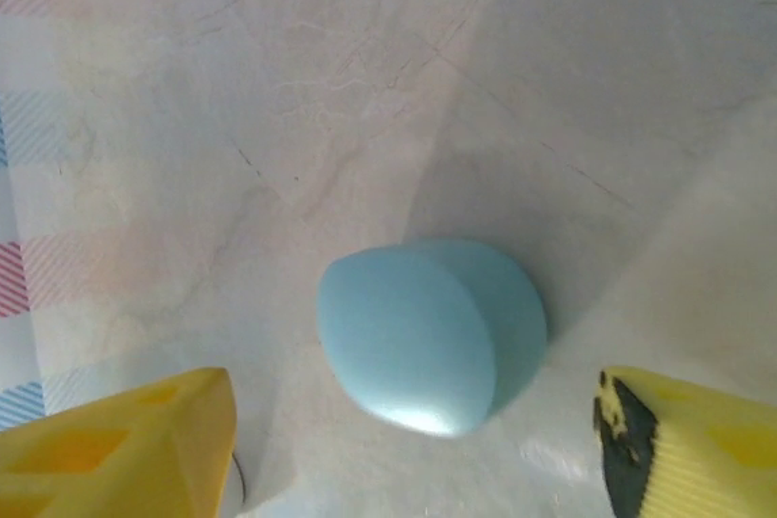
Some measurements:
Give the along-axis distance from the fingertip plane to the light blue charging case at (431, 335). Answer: approximately 0.018 metres
